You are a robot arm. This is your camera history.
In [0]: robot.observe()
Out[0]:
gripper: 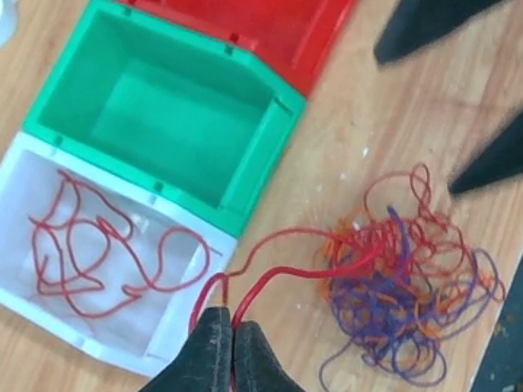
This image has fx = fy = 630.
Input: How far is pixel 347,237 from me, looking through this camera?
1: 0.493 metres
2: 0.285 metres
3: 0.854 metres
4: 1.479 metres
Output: 1
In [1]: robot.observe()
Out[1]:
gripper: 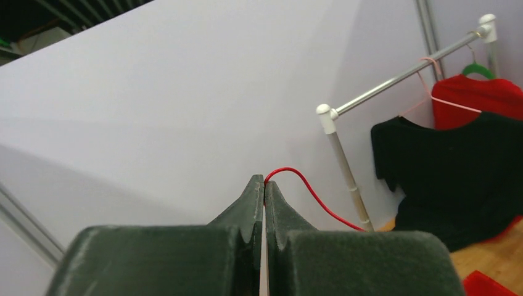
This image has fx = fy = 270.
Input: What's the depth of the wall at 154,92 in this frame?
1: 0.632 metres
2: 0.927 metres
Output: 1
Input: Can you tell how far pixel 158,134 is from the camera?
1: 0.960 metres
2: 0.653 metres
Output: 2
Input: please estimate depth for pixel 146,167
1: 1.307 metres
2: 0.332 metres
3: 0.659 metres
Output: 3
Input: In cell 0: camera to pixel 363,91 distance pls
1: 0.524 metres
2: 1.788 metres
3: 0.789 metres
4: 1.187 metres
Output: 1
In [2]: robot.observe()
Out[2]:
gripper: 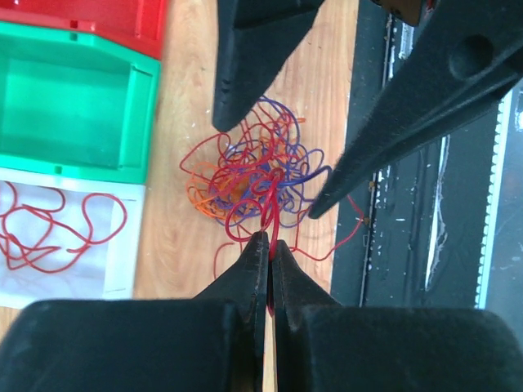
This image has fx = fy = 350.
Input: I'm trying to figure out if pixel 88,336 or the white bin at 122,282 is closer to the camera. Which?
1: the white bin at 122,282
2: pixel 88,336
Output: 2
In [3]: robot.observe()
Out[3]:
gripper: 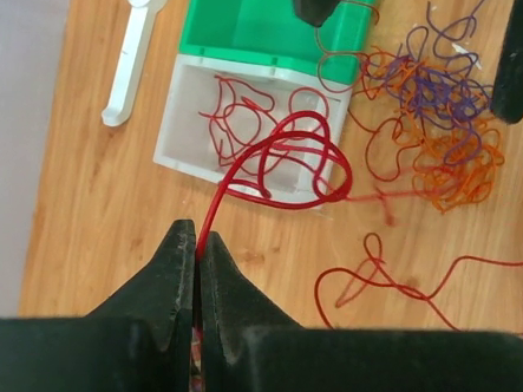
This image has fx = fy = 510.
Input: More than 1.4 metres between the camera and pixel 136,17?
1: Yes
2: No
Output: 2
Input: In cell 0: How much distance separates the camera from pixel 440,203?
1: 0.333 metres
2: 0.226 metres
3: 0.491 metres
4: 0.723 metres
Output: 3
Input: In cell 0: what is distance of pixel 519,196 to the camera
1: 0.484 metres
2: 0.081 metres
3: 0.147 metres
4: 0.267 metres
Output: 1
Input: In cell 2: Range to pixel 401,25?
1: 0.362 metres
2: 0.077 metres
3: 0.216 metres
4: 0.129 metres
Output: 1
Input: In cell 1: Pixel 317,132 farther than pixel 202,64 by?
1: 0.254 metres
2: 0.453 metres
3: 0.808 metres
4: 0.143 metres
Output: 4
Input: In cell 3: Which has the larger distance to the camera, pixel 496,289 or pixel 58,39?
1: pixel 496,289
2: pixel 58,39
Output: 2
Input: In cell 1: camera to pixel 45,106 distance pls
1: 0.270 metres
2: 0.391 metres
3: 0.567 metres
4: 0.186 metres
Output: 3
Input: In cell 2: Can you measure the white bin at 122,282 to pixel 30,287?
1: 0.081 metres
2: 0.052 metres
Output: 1
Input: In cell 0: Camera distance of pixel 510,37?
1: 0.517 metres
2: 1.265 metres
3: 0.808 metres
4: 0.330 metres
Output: 1
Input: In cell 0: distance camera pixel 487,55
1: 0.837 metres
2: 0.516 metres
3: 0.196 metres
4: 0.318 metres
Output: 2
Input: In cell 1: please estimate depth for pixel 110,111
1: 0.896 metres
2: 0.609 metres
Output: 2
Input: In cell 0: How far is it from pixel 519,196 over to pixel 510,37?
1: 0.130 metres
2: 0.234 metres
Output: 1
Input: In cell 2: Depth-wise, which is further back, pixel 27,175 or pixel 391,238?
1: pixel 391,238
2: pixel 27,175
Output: 1
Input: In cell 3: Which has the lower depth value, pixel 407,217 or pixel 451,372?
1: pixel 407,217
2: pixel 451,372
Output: 2
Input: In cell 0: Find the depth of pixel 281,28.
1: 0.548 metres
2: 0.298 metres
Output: 1
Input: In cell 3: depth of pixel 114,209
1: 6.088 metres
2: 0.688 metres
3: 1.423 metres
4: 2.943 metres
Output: 2
